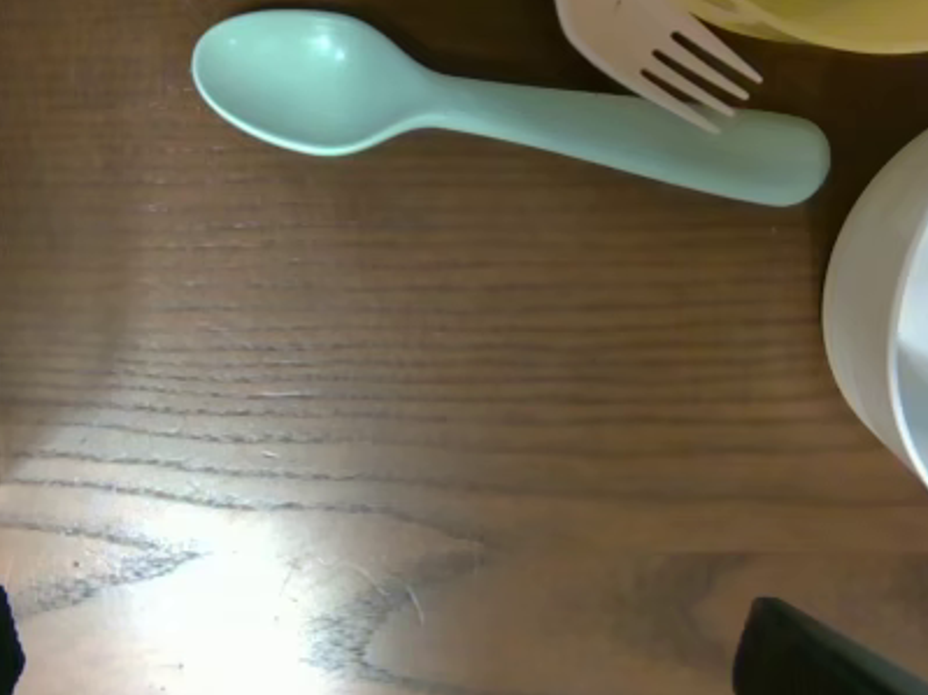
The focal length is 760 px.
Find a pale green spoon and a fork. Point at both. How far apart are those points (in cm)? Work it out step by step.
Pale green spoon: at (308, 77), depth ~ 18.2 cm
Fork: at (629, 29), depth ~ 18.3 cm
Difference in the image plane ~ 7.9 cm
Depth difference = 18.3 - 18.2 = 0.1 cm
Total distance = sqrt(difference in the image plane**2 + depth difference**2) = sqrt(7.9**2 + 0.1**2) = 7.9 cm
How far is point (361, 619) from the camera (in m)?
0.226
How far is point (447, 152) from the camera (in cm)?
19.4
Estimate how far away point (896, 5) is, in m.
0.167
